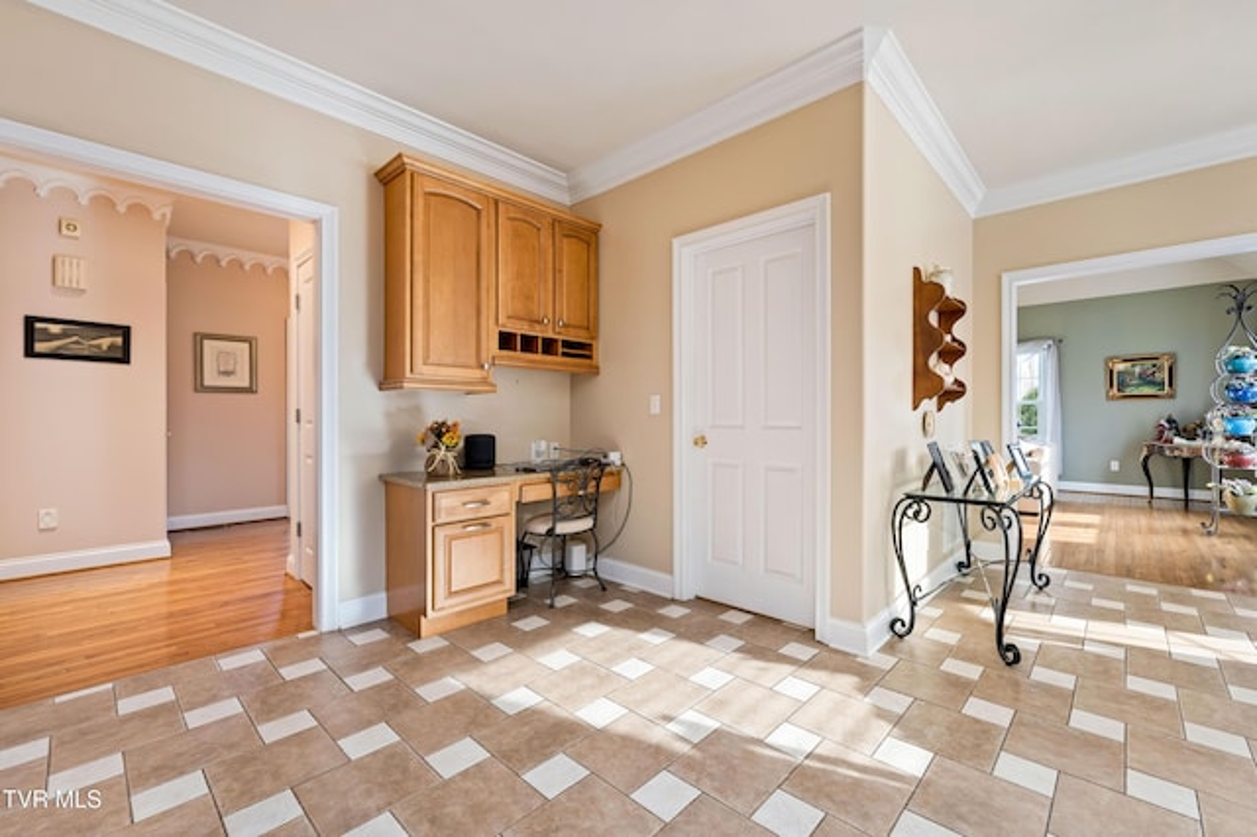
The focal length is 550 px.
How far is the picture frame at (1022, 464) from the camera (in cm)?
362.5
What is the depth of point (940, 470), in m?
2.81
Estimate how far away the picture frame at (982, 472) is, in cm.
310.7
